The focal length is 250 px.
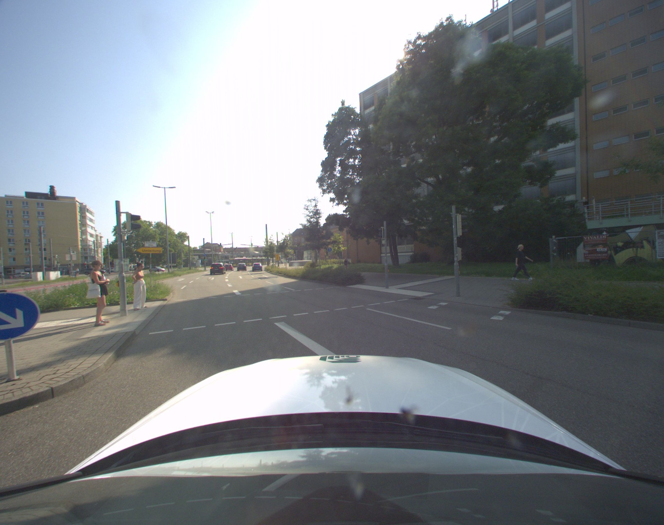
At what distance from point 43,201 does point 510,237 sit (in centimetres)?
11805

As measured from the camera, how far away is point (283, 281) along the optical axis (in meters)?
21.2

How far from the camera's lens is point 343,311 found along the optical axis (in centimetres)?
766

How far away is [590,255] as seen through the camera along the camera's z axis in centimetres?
1266

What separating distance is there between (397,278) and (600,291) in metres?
11.5

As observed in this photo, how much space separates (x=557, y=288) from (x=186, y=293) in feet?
51.9

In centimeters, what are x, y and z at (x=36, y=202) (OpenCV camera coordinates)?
(-9019, -1732, 7456)

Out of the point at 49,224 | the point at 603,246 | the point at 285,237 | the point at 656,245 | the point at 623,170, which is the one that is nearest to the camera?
the point at 623,170

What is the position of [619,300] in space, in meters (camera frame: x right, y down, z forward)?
(6.35, 0.88, 5.57)

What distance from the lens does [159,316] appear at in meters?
7.72

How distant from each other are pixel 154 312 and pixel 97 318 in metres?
1.75

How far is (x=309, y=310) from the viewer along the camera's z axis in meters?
7.98

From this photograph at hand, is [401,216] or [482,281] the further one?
[401,216]

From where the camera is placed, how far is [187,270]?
4510cm

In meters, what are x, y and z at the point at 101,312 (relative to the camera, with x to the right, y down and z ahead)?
(-6.20, 1.34, 6.56)

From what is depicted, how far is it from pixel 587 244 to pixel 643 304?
32.3ft

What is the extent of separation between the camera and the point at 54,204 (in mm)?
76643

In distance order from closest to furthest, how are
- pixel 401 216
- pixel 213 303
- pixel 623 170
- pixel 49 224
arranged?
1. pixel 623 170
2. pixel 213 303
3. pixel 401 216
4. pixel 49 224

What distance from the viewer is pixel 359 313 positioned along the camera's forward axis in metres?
7.36

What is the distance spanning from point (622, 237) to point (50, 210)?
121 m

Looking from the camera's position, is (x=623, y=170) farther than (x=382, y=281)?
No

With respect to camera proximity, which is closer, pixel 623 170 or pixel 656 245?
pixel 623 170

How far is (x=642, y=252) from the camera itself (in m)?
12.0
